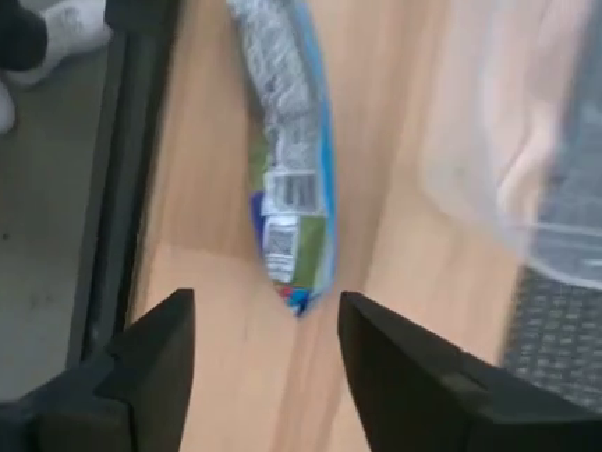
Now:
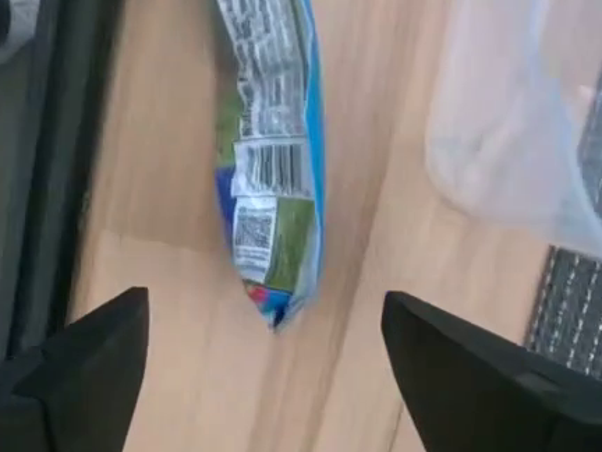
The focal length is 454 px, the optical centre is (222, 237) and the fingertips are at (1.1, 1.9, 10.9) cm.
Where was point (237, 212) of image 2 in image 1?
[266, 228]
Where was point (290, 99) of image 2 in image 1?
[307, 138]
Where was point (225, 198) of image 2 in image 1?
[256, 216]
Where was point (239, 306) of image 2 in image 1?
[270, 302]
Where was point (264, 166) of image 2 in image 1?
[287, 191]
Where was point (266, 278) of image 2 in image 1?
[291, 279]
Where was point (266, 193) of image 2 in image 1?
[290, 212]
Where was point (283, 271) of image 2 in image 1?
[304, 273]
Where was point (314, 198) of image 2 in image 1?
[327, 216]
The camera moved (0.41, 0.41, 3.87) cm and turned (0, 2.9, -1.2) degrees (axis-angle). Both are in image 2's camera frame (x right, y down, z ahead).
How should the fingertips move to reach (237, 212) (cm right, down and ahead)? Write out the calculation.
In image 1: (266, 228)
Lens distortion: small, but the parallax is too slight for a reliable depth
Depth ≈ 14.2 cm
Right of the camera = (x − centre x) × depth ÷ focal length = (237 − 222) × 14.2 ÷ 454 = 0.5 cm
Down from the camera = (y − centre y) × depth ÷ focal length = (212 − 237) × 14.2 ÷ 454 = -0.8 cm
From the fingertips = (right, down, depth) − fingertips = (0.5, -0.8, 14.2) − (1.1, 1.9, 10.9) = (-0.6, -2.7, 3.3) cm
Between the fingers? no
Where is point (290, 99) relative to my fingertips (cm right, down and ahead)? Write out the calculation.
In image 1: (307, 138)
Lens distortion: small
Corrected for the turn = (307, 138) rotated by (0, -2.9, 1.2) degrees = (285, 140)
Parallax in y = 140 − 99 = 41 px
Pixels from centre = 140 − 237 = -97 px
Depth = (focal length × move down − pixels from centre × move ahead) ÷ parallax = (454 × 0.41 − (-97) × 3.87) ÷ 41 = (186.14 − (-375.39)) ÷ 41 = 561.53 ÷ 41 = 13.7 cm
Right of the camera = (x − centre x) × depth ÷ focal length = (290 − 222) × 13.7 ÷ 454 = 2.1 cm
Down from the camera = (y − centre y) × depth ÷ focal length = (99 − 237) × 13.7 ÷ 454 = -4.2 cm
From the fingertips = (right, down, depth) − fingertips = (2.1, -4.2, 13.7) − (1.1, 1.9, 10.9) = (1.0, -6.1, 2.8) cm
Between the fingers? no
